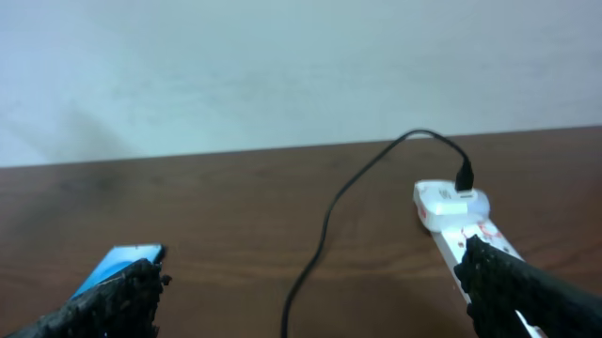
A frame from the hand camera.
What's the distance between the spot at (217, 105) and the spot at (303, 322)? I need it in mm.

452

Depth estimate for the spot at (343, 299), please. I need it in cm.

30.0

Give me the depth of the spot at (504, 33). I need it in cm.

51.8

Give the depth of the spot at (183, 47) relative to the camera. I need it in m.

0.560

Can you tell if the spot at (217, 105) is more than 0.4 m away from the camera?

Yes.

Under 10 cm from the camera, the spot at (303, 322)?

No.

